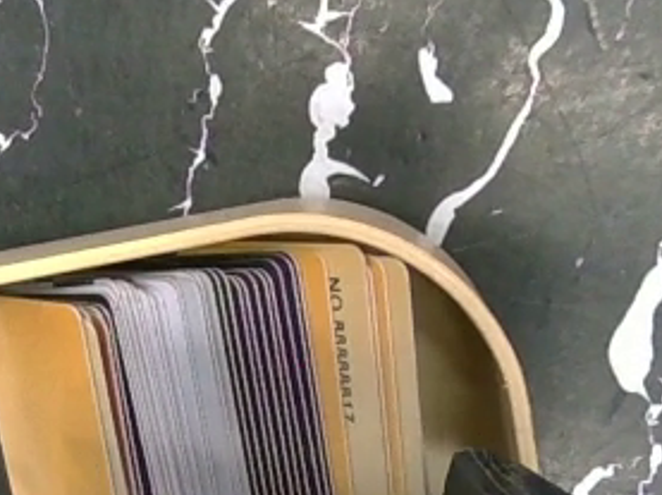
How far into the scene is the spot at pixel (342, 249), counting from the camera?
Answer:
The spot at pixel (342, 249) sits about 14.8 centimetres away.
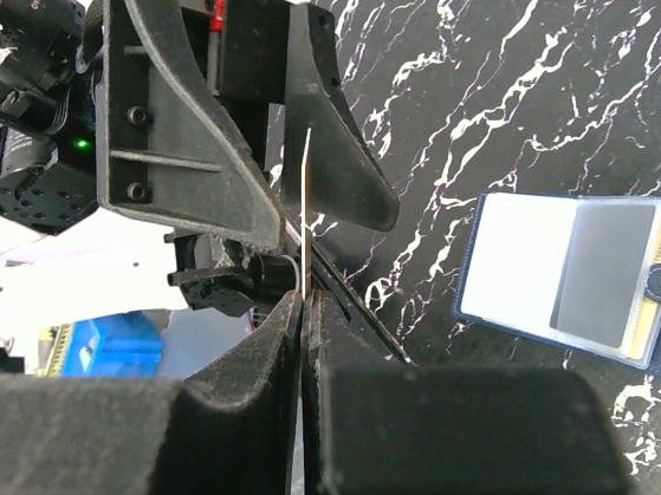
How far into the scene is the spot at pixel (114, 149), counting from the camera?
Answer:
The spot at pixel (114, 149) sits about 17.4 centimetres away.
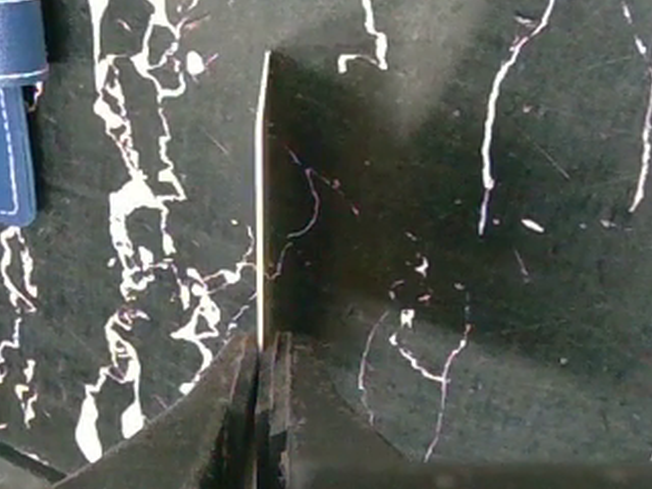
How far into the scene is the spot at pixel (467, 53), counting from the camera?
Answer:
The spot at pixel (467, 53) sits about 15.2 centimetres away.
